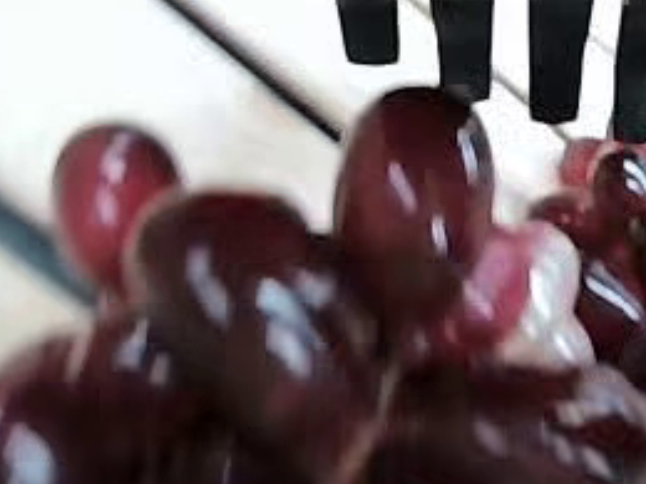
point 160,313 depth estimate - 8.7cm
point 386,480 depth estimate - 8.6cm
point 555,346 depth estimate - 11.9cm
point 192,460 depth estimate - 8.9cm
